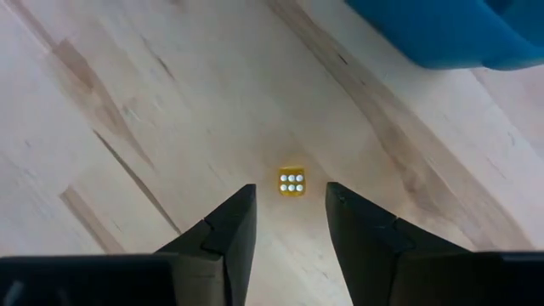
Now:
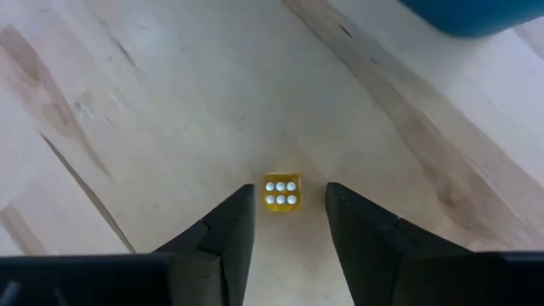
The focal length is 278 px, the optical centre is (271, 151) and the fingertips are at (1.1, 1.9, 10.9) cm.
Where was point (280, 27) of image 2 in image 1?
[290, 53]
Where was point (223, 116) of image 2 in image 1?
[244, 121]
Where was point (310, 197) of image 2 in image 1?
[313, 186]
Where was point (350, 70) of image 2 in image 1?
[344, 89]
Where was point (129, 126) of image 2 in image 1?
[168, 126]
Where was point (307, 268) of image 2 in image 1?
[309, 236]
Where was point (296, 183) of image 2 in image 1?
[302, 175]
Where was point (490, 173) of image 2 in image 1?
[441, 169]
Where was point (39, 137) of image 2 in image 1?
[92, 133]
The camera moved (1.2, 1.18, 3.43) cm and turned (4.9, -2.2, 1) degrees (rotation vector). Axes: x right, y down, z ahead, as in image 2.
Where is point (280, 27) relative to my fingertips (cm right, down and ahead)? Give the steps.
In image 1: (290, 53)
Lens distortion: small
Without the rotation = (290, 53) rotated by (-4.9, 2.2, -1) degrees = (299, 78)
Parallax in y = 78 − 27 = 51 px
Pixels from centre = 78 − 151 = -73 px
Depth = (focal length × move down − pixels from centre × move ahead) / parallax = (278 × 1.18 − (-73) × 3.43) / 51 = (328.04 − (-250.39)) / 51 = 578.43 / 51 = 11.3 cm
Right of the camera = (x − centre x) × depth / focal length = (280 − 271) × 11.3 / 278 = 0.4 cm
Down from the camera = (y − centre y) × depth / focal length = (27 − 151) × 11.3 / 278 = -5.0 cm
Offset = (right, down, depth) − fingertips = (0.4, -5.0, 11.3) − (1.1, 1.9, 10.9) = (-0.7, -6.9, 0.4) cm
Between the fingers? no
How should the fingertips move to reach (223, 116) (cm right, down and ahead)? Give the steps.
In image 1: (244, 121)
Lens distortion: small
Without the rotation = (244, 121) rotated by (-4.9, 2.2, -1) degrees = (255, 145)
Parallax in x = 255 − 223 = 32 px
Pixels from centre = 255 − 271 = -16 px
Depth = (focal length × move right − pixels from centre × move ahead) / parallax = (278 × 1.2 − (-16) × 3.43) / 32 = (333.6 − (-54.88)) / 32 = 388.48 / 32 = 12.1 cm
Right of the camera = (x − centre x) × depth / focal length = (223 − 271) × 12.1 / 278 = -2.1 cm
Down from the camera = (y − centre y) × depth / focal length = (116 − 151) × 12.1 / 278 = -1.5 cm
Offset = (right, down, depth) − fingertips = (-2.1, -1.5, 12.1) − (1.1, 1.9, 10.9) = (-3.2, -3.4, 1.2) cm
Between the fingers? no
